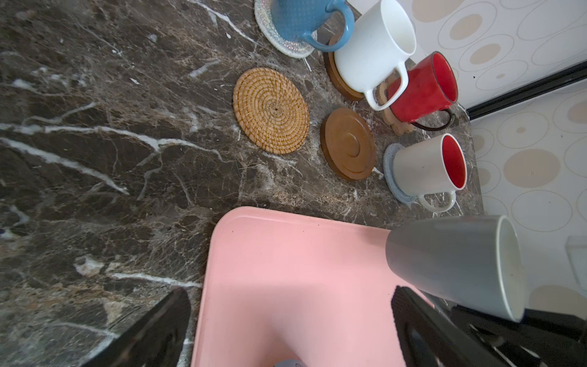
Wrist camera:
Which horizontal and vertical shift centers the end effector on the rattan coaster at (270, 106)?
The move is 0.9 inches left and 2.1 inches up.

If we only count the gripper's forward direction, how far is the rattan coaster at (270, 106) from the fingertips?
8.3 inches forward.

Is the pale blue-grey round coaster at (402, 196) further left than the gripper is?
no

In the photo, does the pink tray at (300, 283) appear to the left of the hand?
no

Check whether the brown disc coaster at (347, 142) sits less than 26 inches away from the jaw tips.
yes

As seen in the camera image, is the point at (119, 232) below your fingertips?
No.

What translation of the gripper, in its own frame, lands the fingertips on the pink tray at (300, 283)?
In the end effector's own frame, reaching the pink tray at (300, 283) takes a move of 0.5 inches right, 4.6 inches down and 4.1 inches forward.

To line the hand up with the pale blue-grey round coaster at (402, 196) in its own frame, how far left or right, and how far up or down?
Aligning the claw with the pale blue-grey round coaster at (402, 196) in the tool frame takes 8.2 inches right and 4.0 inches down.

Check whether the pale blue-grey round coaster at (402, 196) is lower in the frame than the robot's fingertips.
No.

